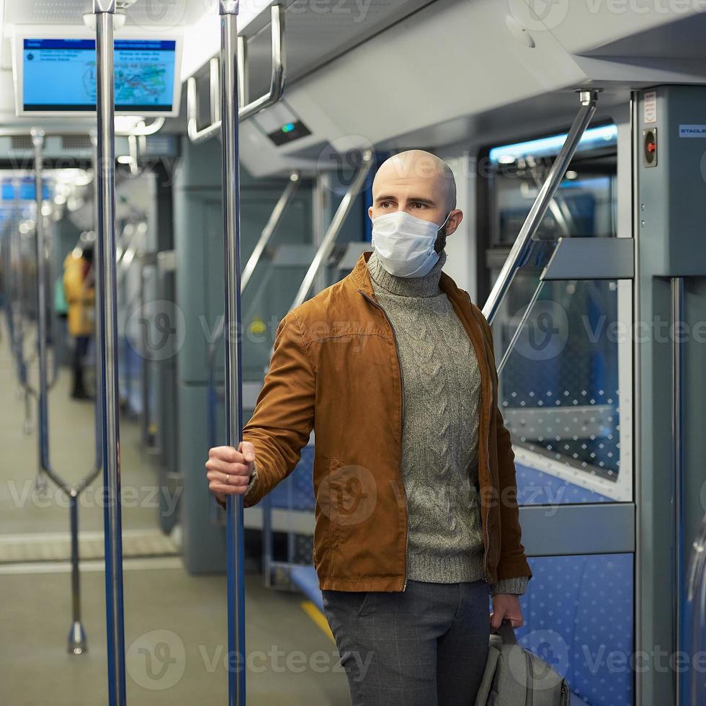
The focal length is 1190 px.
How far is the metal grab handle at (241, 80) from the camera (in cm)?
333.4
